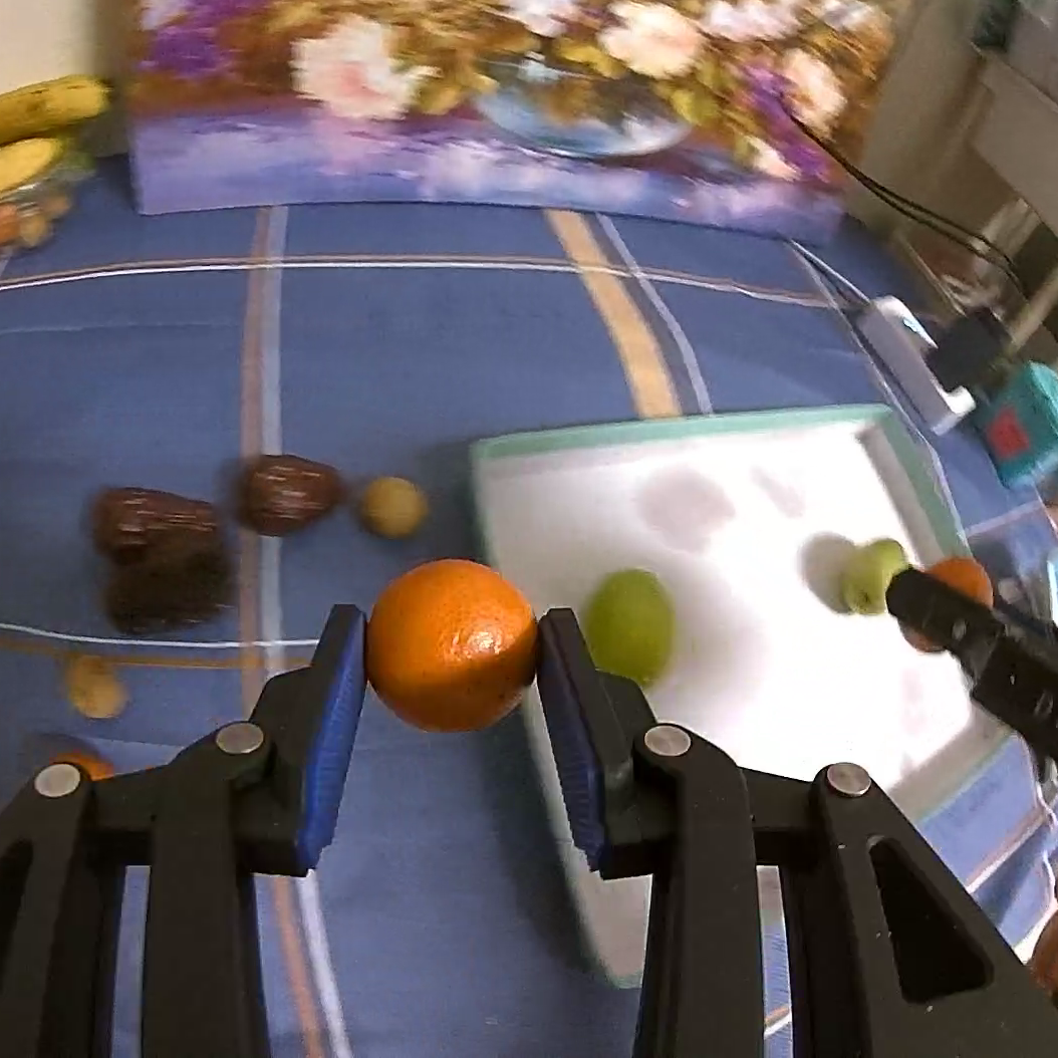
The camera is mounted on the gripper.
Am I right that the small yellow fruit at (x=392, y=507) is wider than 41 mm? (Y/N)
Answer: N.
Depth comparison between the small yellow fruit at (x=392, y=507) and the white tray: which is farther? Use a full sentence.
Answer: Measured from the camera, the farther of the small yellow fruit at (x=392, y=507) and the white tray is the white tray.
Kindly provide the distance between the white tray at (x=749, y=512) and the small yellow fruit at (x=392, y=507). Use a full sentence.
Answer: The distance separating the white tray at (x=749, y=512) and the small yellow fruit at (x=392, y=507) is roughly 188 mm.
